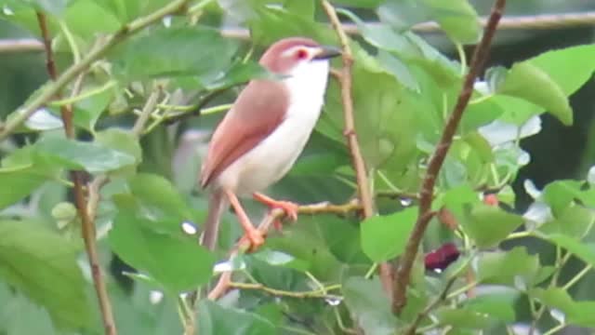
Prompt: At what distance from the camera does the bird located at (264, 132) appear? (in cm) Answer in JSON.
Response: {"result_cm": 152.4}

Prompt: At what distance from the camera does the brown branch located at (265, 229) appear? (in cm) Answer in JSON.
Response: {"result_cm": 116.2}

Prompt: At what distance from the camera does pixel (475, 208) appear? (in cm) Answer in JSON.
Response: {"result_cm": 104.6}

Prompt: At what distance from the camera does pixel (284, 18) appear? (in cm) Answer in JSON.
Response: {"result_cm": 109.2}

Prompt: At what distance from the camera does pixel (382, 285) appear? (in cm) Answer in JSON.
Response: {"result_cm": 108.4}

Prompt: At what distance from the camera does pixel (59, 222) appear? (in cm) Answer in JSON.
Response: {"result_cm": 114.5}

